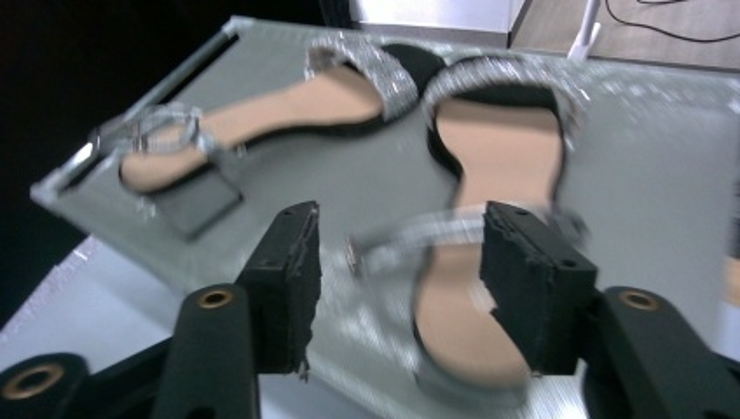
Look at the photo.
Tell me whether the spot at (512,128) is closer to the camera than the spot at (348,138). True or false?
true
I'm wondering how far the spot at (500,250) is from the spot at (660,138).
225 mm
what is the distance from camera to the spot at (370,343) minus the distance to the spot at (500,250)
108 mm
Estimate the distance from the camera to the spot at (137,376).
61 mm
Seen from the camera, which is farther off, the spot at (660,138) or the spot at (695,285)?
the spot at (660,138)
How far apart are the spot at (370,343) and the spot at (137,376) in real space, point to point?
148 mm
